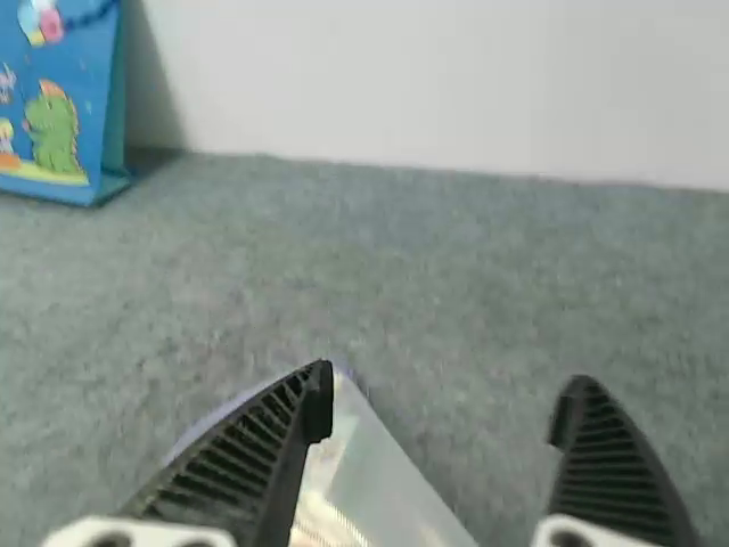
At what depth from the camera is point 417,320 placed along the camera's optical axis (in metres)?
0.401

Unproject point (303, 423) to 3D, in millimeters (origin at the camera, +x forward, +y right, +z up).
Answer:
(106, -15, -31)

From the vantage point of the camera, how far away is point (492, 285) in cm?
42.5

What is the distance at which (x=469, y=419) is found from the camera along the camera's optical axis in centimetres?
33.0

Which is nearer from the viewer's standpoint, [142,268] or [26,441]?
[26,441]

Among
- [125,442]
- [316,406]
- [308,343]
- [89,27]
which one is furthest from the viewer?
[89,27]

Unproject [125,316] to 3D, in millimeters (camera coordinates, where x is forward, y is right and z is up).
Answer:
(430, -208, -35)

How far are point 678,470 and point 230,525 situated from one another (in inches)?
11.98

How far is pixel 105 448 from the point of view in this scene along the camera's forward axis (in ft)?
1.096

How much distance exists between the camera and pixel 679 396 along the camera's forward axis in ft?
1.091

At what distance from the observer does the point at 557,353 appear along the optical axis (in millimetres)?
366

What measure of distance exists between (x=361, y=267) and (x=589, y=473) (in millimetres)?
371

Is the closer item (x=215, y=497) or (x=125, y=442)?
(x=215, y=497)

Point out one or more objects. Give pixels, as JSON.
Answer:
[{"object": "pouch", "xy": [365, 480]}]

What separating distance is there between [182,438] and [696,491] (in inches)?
12.14

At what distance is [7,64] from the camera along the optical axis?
57.5 centimetres

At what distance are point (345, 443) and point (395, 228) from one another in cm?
25.3

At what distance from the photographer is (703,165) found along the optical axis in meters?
0.497
